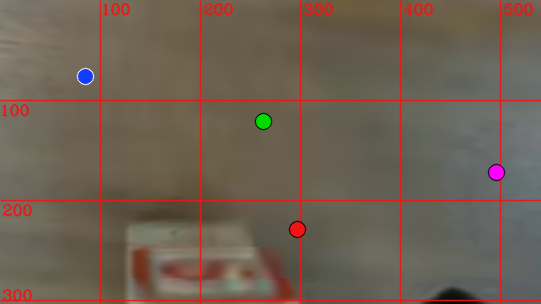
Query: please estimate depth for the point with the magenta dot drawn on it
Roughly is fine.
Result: Roughly 182 millimetres
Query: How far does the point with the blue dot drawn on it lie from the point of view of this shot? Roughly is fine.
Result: Roughly 152 millimetres
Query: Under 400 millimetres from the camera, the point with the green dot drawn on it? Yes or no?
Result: Yes
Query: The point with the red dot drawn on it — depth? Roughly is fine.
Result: Roughly 172 millimetres
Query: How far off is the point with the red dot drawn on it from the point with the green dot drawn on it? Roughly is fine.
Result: Roughly 30 millimetres
